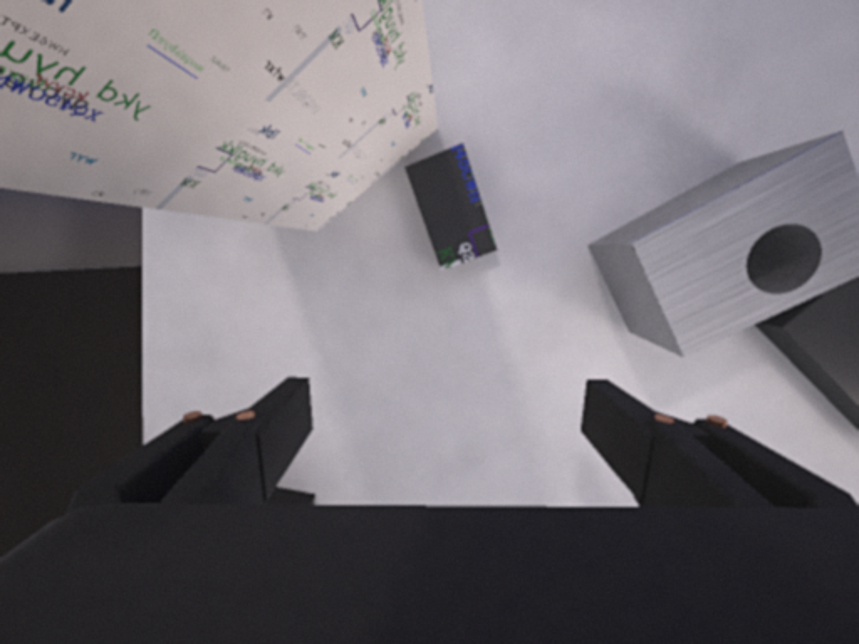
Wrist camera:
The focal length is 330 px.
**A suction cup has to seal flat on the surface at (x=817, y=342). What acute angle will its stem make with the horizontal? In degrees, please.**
90

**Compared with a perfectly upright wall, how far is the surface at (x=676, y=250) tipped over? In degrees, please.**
90

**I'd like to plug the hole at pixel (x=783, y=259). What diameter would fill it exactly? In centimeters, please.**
2.9

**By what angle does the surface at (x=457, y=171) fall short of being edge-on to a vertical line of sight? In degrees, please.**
90

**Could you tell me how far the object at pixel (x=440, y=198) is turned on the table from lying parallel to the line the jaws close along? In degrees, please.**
69

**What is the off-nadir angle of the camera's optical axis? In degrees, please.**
13

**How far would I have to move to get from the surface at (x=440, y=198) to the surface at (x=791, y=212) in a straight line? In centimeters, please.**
15.1

